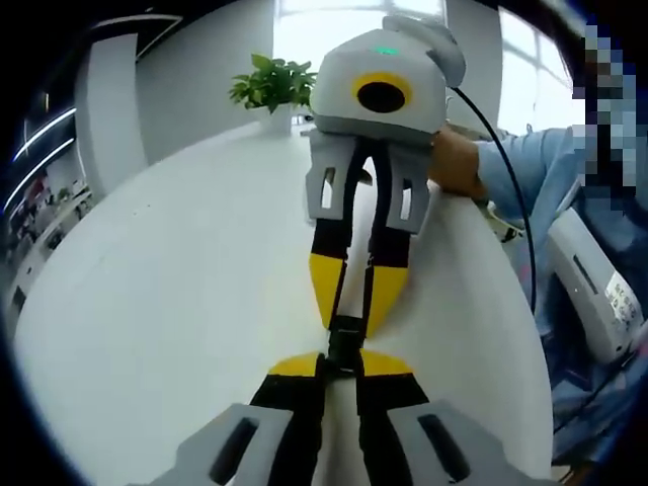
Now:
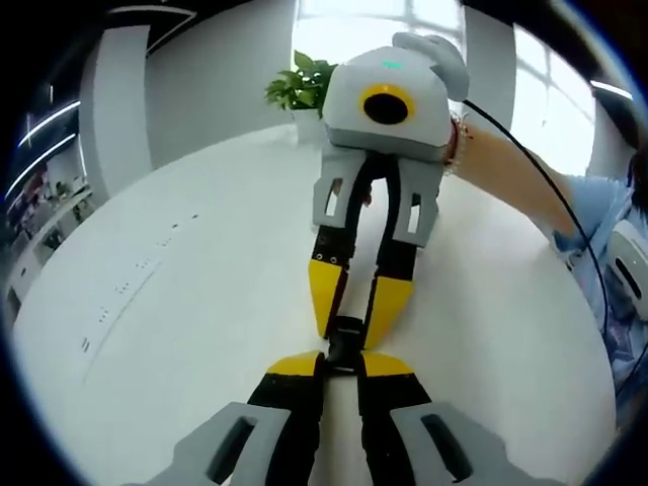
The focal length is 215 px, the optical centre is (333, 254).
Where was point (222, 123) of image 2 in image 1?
[201, 123]
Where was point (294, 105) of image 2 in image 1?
[252, 105]
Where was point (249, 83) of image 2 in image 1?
[225, 84]
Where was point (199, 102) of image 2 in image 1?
[180, 107]
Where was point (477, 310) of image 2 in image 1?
[277, 259]
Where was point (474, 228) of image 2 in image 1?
hidden
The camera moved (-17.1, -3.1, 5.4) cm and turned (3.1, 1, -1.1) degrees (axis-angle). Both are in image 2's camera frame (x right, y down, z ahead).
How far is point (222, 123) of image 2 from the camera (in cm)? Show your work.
Match in image 1: (201, 123)
Lens distortion: too large to triangulate
Estimated depth: about 84.2 cm
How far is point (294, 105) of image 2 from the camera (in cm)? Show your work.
Match in image 1: (252, 105)
Lens distortion: too large to triangulate
Estimated depth: about 60.6 cm
